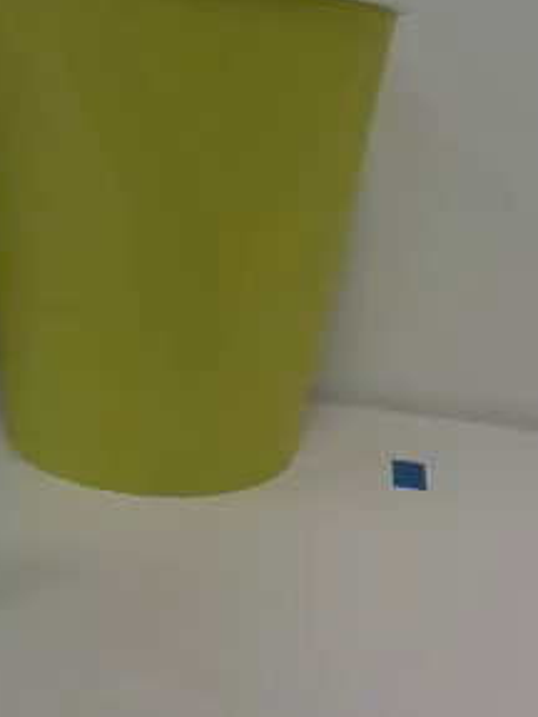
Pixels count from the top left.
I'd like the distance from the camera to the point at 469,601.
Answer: about 421 mm
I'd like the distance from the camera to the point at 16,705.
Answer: about 319 mm
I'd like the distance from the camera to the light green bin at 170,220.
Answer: about 429 mm
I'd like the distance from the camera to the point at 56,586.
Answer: about 394 mm
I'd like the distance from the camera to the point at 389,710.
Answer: about 338 mm
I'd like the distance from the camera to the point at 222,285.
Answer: about 447 mm
